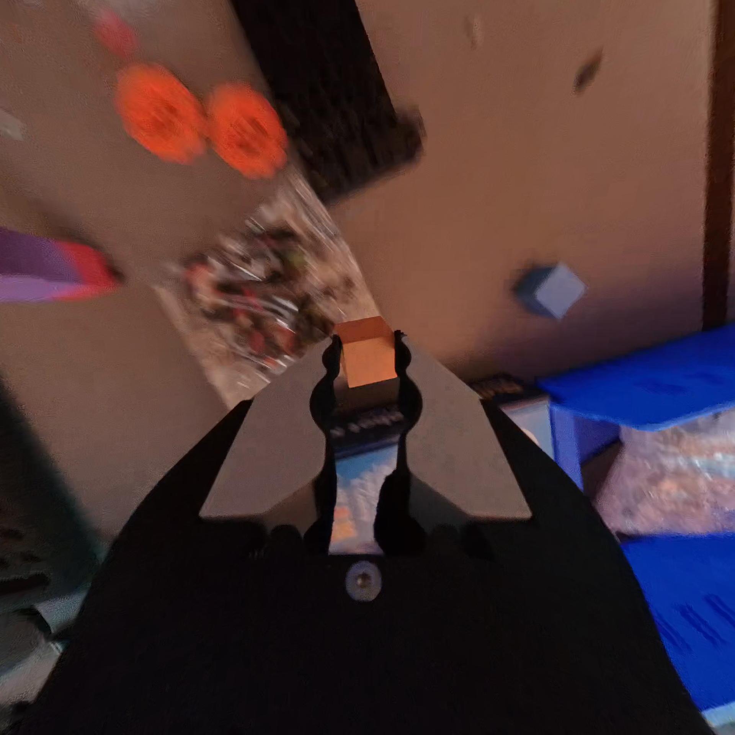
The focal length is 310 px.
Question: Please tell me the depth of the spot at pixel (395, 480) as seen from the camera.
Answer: 18.6 cm

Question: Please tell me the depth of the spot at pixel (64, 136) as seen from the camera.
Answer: 17.9 cm

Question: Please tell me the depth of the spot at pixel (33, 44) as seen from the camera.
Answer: 16.7 cm

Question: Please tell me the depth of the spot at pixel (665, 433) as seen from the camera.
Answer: 20.5 cm

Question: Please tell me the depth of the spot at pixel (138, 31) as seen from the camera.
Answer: 16.8 cm

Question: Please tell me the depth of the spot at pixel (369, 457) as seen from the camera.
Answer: 18.2 cm

